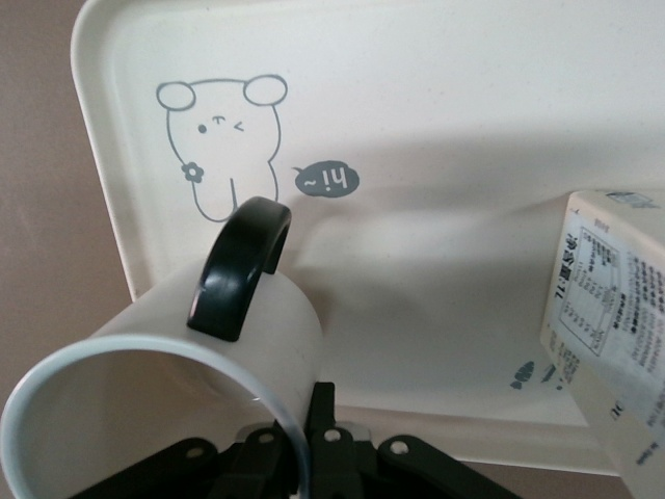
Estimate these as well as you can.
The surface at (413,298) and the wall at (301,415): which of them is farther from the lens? The surface at (413,298).
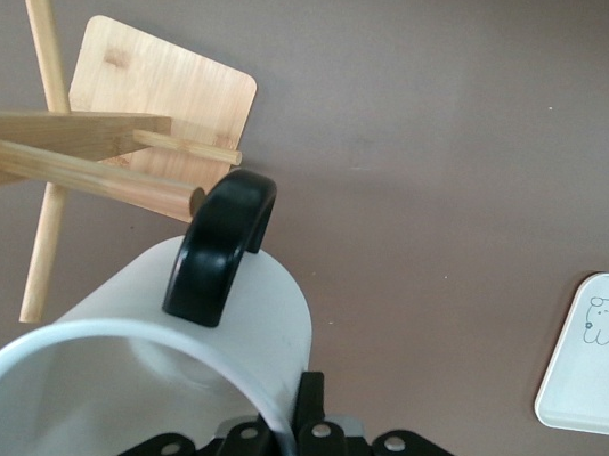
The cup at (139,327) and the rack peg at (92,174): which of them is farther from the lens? The rack peg.
